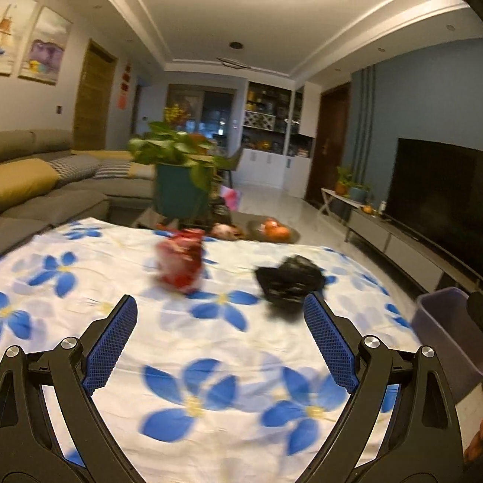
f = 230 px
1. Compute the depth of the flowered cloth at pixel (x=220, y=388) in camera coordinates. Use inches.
It's 7 in away.
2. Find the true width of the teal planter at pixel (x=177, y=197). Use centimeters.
16 cm wide.
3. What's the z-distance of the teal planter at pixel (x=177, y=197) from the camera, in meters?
The teal planter at pixel (x=177, y=197) sits about 0.60 m away.
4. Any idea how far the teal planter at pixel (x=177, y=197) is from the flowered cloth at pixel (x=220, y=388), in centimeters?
Straight line: 50 cm.
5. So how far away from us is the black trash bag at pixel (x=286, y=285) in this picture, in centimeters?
I'd estimate 28 cm.
